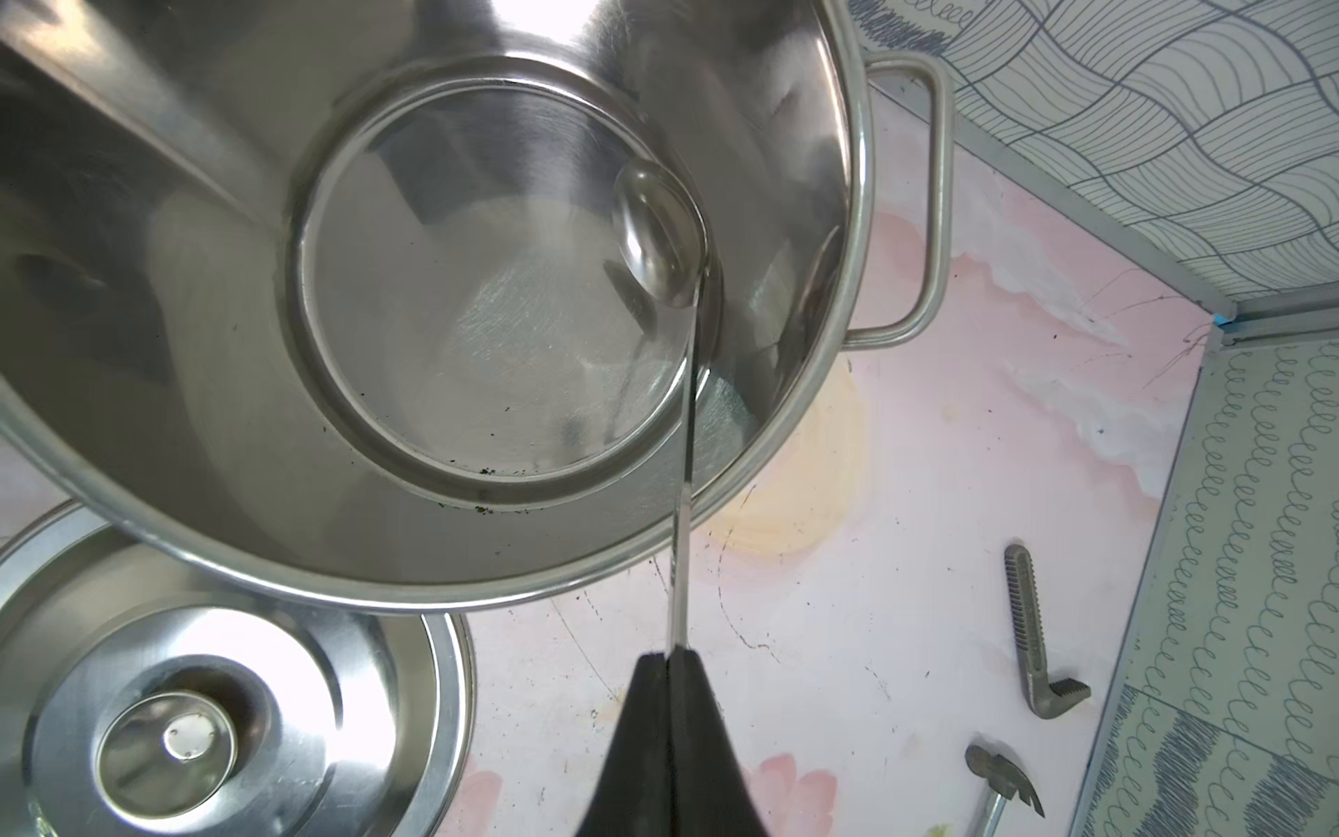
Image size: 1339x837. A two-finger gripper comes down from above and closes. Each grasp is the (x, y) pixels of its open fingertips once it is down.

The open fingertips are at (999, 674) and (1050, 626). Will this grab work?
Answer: Yes

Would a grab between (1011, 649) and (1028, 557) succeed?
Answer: No

